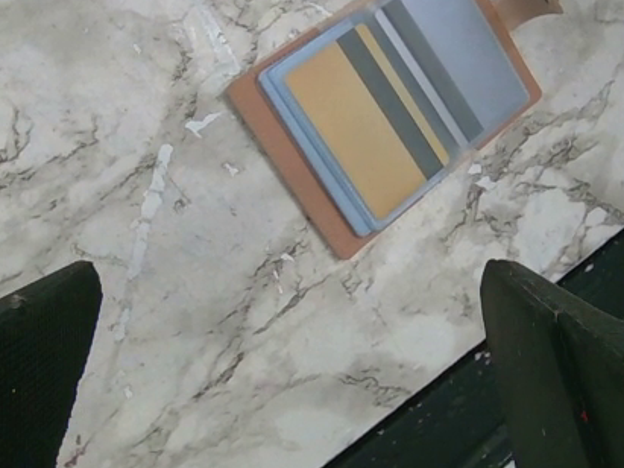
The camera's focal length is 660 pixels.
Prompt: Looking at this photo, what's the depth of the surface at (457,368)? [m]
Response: Somewhere near 0.362 metres.

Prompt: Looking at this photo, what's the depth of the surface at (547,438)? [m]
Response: Somewhere near 0.111 metres.

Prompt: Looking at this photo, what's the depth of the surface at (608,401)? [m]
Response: Somewhere near 0.088 metres.

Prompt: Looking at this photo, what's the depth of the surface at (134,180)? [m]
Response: Somewhere near 0.298 metres.

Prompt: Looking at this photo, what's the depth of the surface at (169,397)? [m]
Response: Somewhere near 0.305 metres.

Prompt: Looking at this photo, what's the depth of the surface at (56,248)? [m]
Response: Somewhere near 0.287 metres.

